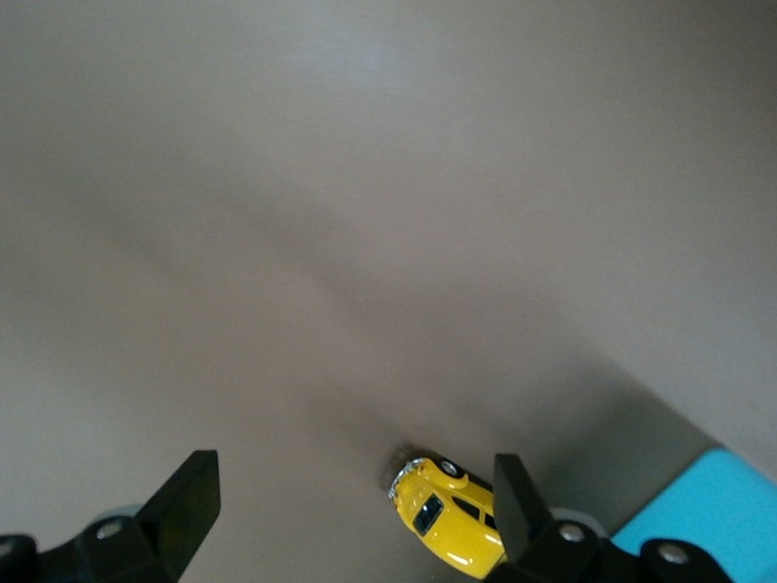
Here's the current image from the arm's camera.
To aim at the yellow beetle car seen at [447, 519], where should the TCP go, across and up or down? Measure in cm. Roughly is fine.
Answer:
4 right and 8 down
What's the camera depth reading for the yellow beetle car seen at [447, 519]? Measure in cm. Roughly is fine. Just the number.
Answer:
27
